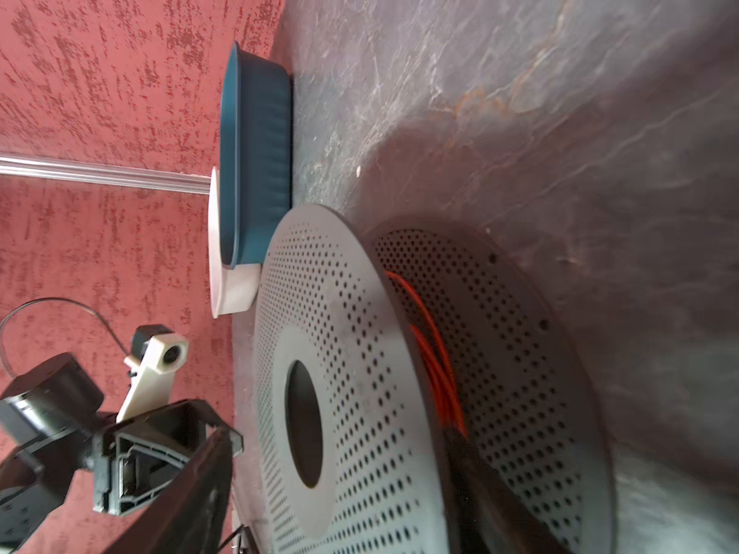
[request] In the left-right direction, how far is the blue bin located at [256, 95] from the fingers, in millimetres? No need to be exact. Leave out the unit. Count right as positive.
[reply] -74
[request] How far ahead of the fingertips, in the direction they point, is the blue bin located at [256, 95], in millimetres? No need to be exact. Leave out the unit.
[reply] 318
[request] Where does the blue bin located at [256, 95] lie vertically with respect to the gripper's line of approach, according to the wrist camera, in millimetres? No need to be exact. Leave out the unit. Positive means down.
[reply] -93
